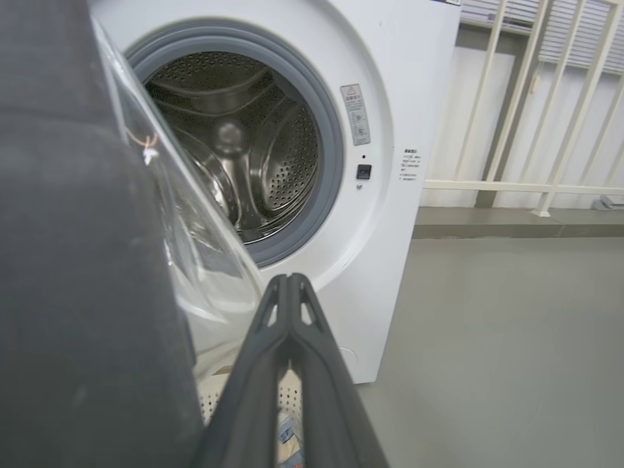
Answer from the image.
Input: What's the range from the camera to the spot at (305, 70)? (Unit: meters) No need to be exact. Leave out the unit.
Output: 0.39
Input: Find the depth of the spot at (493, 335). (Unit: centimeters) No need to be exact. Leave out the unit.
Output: 86
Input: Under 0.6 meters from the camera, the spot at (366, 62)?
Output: Yes.
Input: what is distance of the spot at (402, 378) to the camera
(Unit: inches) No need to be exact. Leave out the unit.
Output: 28
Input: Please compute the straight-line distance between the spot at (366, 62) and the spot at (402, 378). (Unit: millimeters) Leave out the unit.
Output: 621
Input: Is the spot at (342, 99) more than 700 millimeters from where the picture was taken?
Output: No.
